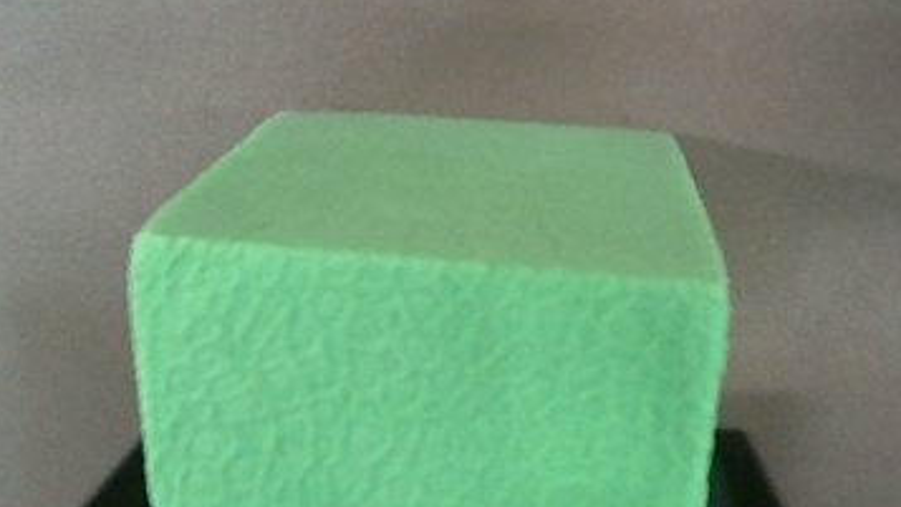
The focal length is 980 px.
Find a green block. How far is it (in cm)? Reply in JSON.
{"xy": [432, 374], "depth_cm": 9.9}
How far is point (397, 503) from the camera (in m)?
0.104
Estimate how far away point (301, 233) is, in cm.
10.1
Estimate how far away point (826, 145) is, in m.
0.148
